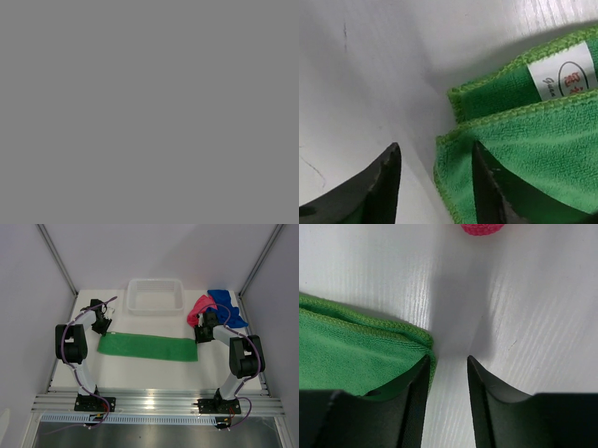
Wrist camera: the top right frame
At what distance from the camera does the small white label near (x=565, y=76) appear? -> Approximately 13.8 centimeters.
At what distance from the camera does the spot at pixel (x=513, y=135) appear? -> Approximately 14.8 centimeters.
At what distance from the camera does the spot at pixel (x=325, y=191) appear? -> Approximately 19.5 centimeters.
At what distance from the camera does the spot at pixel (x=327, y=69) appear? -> Approximately 14.9 centimeters.
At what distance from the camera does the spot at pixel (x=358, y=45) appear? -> Approximately 14.1 centimeters.
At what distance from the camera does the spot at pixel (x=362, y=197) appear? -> Approximately 8.3 centimeters.
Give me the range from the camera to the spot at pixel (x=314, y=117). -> Approximately 16.5 centimeters.
